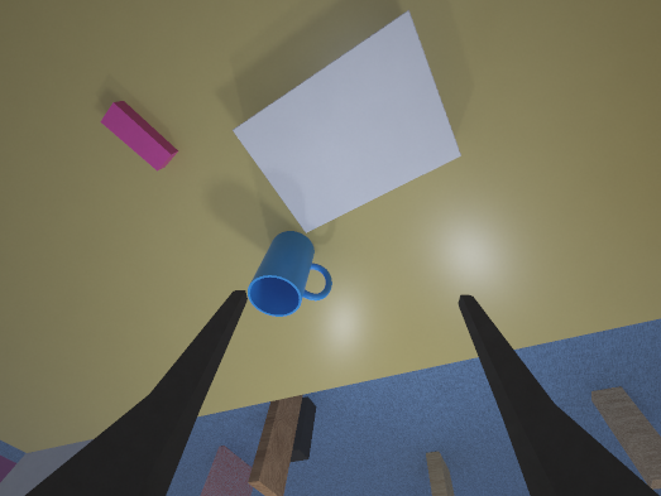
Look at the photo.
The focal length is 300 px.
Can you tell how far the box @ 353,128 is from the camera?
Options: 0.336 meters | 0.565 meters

0.336 meters

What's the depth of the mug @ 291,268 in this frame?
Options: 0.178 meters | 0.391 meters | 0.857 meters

0.391 meters

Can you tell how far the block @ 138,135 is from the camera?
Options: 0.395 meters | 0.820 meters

0.395 meters

